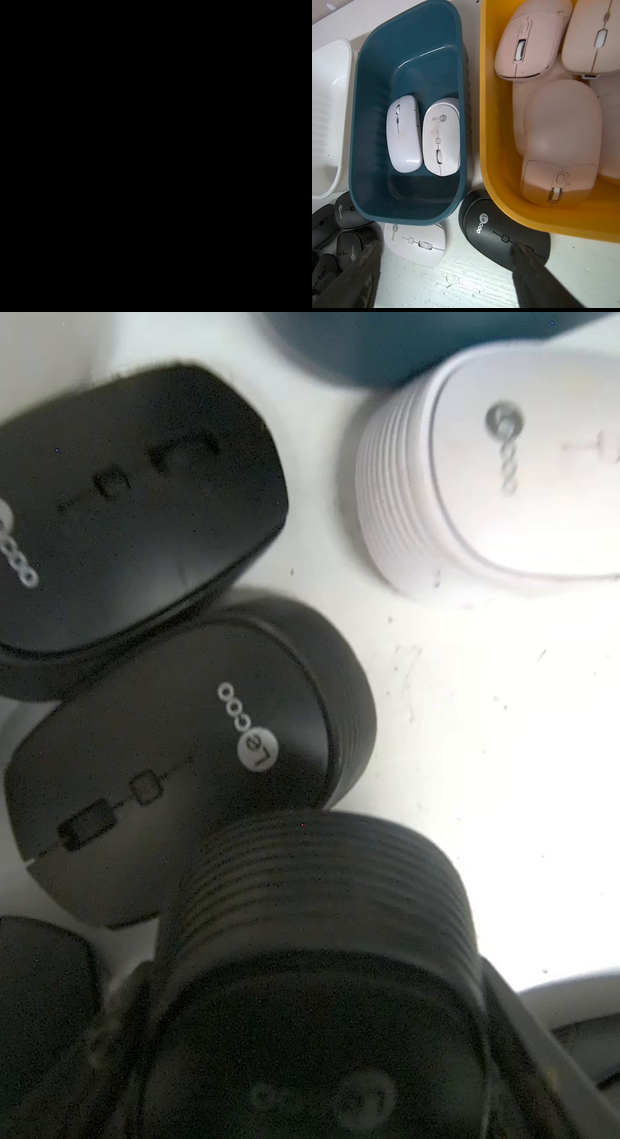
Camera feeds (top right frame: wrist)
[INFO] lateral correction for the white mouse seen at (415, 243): left
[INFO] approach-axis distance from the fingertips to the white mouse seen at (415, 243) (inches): 3.3
